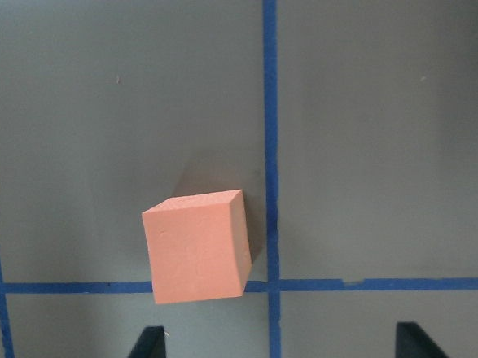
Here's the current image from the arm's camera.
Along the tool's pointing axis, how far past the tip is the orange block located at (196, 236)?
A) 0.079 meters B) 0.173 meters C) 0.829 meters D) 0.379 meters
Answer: A
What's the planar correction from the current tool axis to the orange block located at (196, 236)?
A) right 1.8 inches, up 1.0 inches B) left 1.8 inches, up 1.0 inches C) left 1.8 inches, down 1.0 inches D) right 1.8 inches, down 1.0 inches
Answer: B
